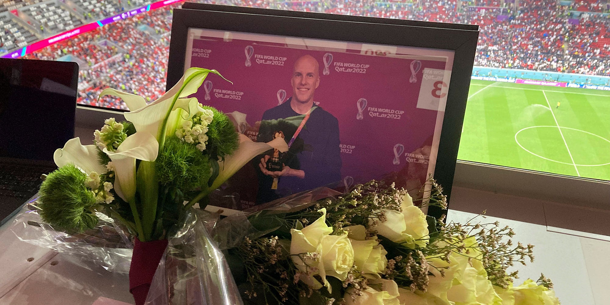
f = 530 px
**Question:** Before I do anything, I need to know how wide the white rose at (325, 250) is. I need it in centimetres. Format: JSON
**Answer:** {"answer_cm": 7.2}

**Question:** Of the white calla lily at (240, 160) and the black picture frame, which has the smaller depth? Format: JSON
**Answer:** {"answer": "white calla lily"}

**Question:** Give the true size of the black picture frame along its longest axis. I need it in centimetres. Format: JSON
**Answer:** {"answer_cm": 45.6}

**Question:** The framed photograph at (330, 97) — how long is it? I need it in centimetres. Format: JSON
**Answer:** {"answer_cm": 45.9}

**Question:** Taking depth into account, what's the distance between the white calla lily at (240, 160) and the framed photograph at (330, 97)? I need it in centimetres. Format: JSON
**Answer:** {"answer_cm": 20.3}

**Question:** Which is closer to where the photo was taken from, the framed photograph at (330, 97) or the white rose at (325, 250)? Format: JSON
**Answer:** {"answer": "white rose"}

